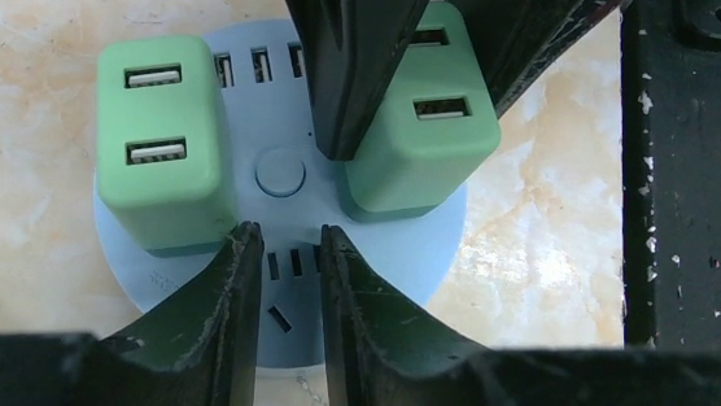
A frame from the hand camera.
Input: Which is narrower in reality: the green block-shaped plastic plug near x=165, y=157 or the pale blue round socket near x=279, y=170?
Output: The pale blue round socket
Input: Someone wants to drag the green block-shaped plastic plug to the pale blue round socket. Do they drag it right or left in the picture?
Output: Right
